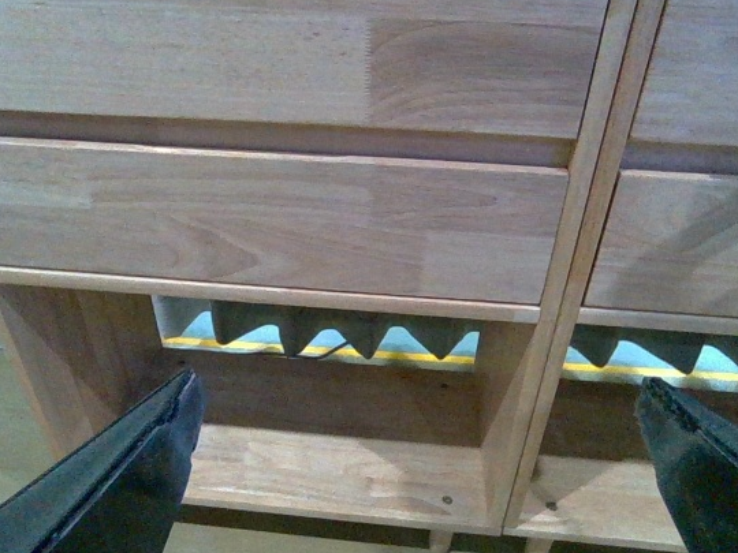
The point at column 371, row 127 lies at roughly 0.42 m from the camera.
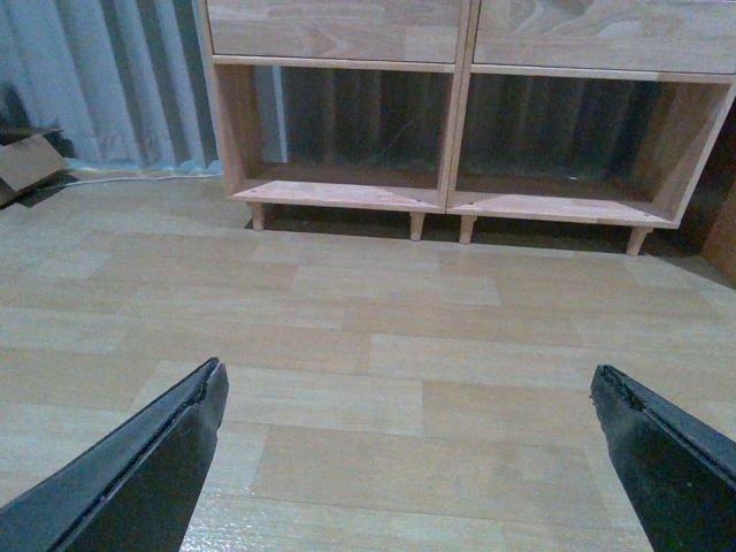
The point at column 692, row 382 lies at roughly 0.84 m from the camera.
